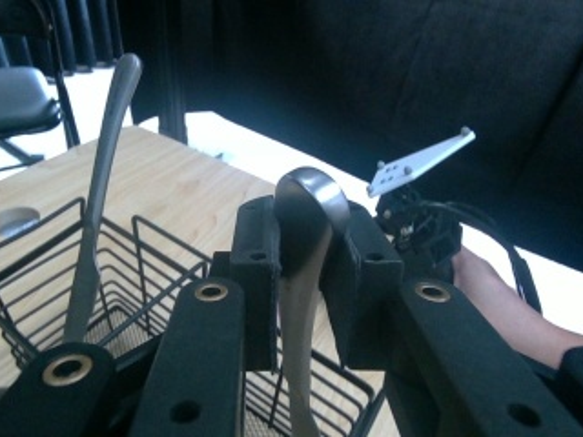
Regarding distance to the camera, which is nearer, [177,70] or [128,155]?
[128,155]

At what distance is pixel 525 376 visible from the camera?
0.06 m

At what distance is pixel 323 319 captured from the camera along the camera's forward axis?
37.1 centimetres

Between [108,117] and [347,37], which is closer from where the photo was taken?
[108,117]

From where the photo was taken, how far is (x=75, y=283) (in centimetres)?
23.6

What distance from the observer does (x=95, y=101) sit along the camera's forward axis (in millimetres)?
1946

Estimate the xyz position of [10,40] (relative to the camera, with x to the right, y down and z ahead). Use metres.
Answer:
(-1.295, -0.819, 1.702)

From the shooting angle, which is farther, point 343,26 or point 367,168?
point 367,168

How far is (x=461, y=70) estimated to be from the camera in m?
1.05

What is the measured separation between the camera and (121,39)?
1.23 meters

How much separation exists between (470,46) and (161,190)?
89.9 centimetres

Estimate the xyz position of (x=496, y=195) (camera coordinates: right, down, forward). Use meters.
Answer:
(0.573, -0.064, 1.153)

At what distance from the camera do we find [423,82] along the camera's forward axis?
1.11 meters

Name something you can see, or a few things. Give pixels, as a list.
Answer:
- basket (48, 294)

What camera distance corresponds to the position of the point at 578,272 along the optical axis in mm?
1154

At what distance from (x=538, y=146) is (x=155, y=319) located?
1056 mm

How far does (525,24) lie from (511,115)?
0.21m

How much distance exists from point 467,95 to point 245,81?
753 mm
